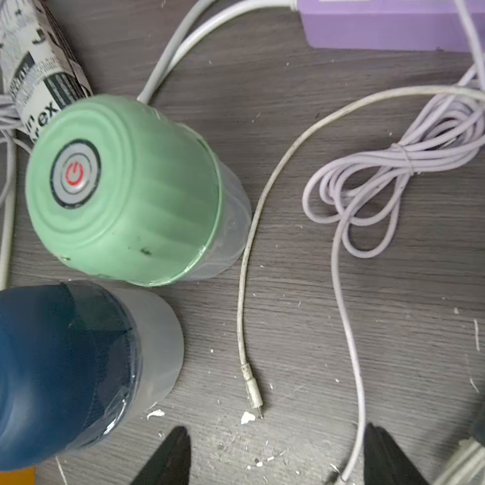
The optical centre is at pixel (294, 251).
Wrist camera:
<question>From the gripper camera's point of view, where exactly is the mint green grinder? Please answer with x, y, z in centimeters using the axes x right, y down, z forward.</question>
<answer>(-5.9, -1.9, 13.5)</answer>
